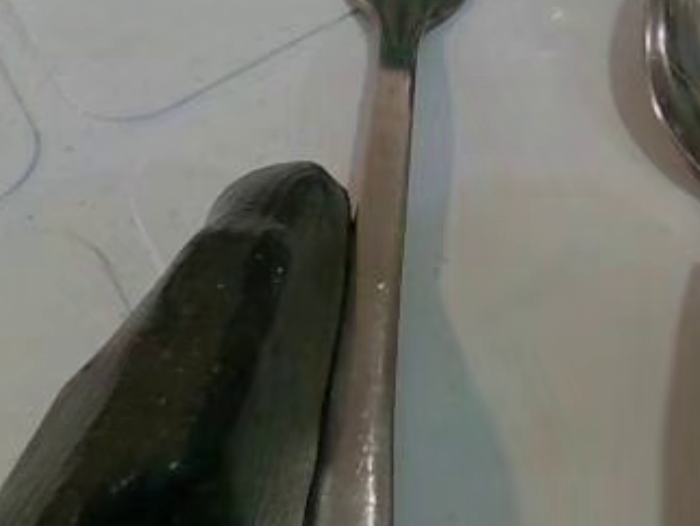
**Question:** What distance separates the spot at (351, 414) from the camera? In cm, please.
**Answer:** Approximately 9.3cm

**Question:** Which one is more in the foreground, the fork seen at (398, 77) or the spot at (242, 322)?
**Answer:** The spot at (242, 322)

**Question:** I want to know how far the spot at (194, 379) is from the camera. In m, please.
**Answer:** Approximately 0.066m

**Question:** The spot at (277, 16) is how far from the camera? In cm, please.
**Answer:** Approximately 12.6cm

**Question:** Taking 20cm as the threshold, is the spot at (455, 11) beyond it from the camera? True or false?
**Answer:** False

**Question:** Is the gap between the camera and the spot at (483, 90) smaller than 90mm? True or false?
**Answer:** False

